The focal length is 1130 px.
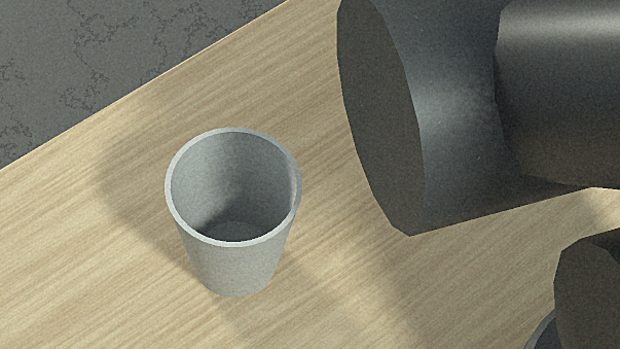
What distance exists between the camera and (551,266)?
0.674m

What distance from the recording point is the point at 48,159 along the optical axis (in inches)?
27.23

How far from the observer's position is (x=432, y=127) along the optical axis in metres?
0.432

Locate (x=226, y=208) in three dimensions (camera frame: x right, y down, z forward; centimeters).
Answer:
(-4.9, 2.0, 66.1)

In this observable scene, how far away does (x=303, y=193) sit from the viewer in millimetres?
690

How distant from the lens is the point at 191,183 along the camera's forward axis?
0.622m

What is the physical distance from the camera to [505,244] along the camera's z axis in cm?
68.0

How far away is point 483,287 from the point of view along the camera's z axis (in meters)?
0.665

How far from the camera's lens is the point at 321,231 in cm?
67.7

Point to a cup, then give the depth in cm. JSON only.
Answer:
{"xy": [233, 206], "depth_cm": 66.0}
